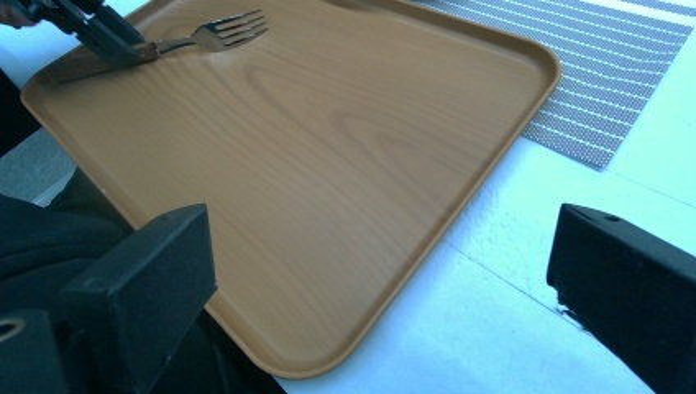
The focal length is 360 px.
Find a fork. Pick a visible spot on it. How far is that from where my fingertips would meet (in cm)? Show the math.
Where the fingertips would meet: pixel (375, 217), depth ≈ 11.2 cm
Fork: pixel (220, 35), depth ≈ 32.6 cm
Forward = object depth - fingertip depth = 32.6 - 11.2 = 21.4 cm
Right of the fingertips ≈ -12.5 cm
Down from the fingertips ≈ -15.5 cm
Total distance = √(forward² + right² + down²) = √(21.4² + (-12.5)² + (-15.5)²) = 29.2 cm
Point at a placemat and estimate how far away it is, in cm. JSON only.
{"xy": [614, 46], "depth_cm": 24.9}
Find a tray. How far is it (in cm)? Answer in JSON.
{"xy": [334, 130], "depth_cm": 24.4}
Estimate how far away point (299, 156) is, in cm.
23.7
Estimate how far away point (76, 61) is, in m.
0.336
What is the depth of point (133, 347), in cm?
6.1
